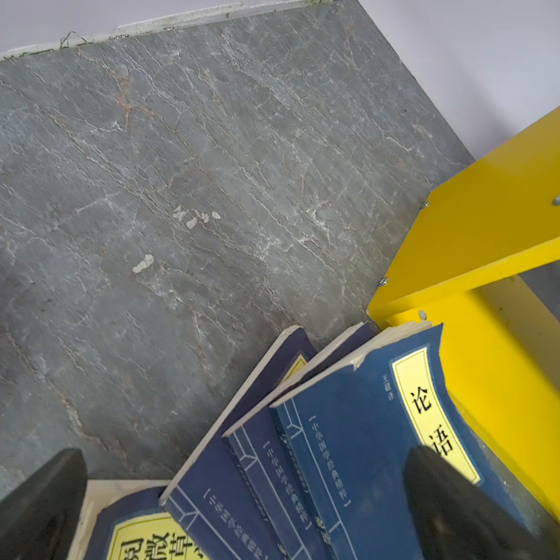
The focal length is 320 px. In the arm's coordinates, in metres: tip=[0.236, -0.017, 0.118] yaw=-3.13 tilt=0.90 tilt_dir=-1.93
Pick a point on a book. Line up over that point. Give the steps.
Book: pixel (208, 499)
Spot straight below the gripper: (154, 443)
Gap right in the picture ≈ 0.024 m
Gap up in the picture ≈ -0.024 m
Picture right, in the arm's axes = (cos(yaw), sin(yaw)) = (cos(-3.13), sin(-3.13)) = (-1.000, -0.012)
Picture up, in the arm's axes = (-sin(yaw), cos(yaw)) = (0.012, -1.000)
Move = gap right × picture right + gap up × picture up = 0.024 × (-1.000, -0.012) + (-0.024) × (0.012, -1.000) = (-0.024, 0.024) m
New position = tip + move = (0.236, -0.017) + (-0.024, 0.024) = (0.212, 0.007) m
Length of the move = √((-0.024)² + 0.024²) = 0.034 m
Lined up already (within 0.02 m)? 0.034 ≥ 0.02, so no
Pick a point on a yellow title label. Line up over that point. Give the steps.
Yellow title label: pixel (435, 431)
Spot straight below the gripper: (154, 443)
Gap right in the picture ≈ 0.177 m
Gap up in the picture ≈ 0.004 m
Picture right, in the arm's axes = (cos(yaw), sin(yaw)) = (cos(-3.13), sin(-3.13)) = (-1.000, -0.012)
Picture up, in the arm's axes = (-sin(yaw), cos(yaw)) = (0.012, -1.000)
Move = gap right × picture right + gap up × picture up = 0.177 × (-1.000, -0.012) + 0.004 × (0.012, -1.000) = (-0.177, -0.006) m
New position = tip + move = (0.236, -0.017) + (-0.177, -0.006) = (0.059, -0.023) m
Length of the move = √((-0.177)² + (-0.006)²) = 0.177 m
Lined up already (within 0.02 m)? 0.177 ≥ 0.02, so no
